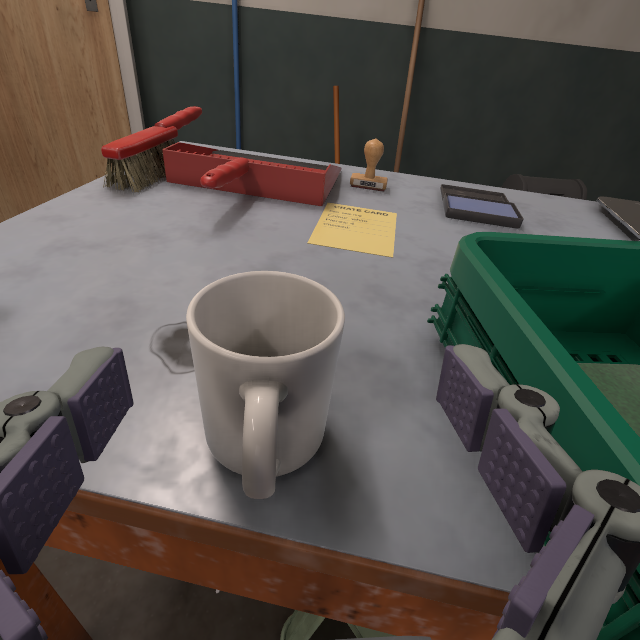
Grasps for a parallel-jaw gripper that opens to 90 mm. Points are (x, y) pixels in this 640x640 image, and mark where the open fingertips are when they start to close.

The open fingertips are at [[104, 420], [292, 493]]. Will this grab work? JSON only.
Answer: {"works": false, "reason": "slips"}

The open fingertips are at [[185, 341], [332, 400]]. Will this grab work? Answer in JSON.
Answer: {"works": true}

